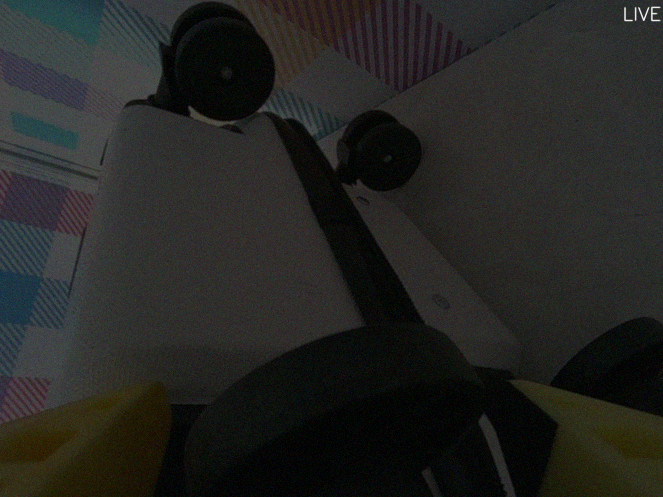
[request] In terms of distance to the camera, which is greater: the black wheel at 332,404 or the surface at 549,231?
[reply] The surface at 549,231
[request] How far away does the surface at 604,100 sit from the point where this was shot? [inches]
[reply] 9.1 inches
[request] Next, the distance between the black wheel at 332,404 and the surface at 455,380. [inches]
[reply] 1.0 inches
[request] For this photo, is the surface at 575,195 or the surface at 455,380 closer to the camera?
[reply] The surface at 455,380
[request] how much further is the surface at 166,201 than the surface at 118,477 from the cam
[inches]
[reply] 3.2 inches
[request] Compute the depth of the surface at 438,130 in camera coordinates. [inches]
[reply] 13.3 inches
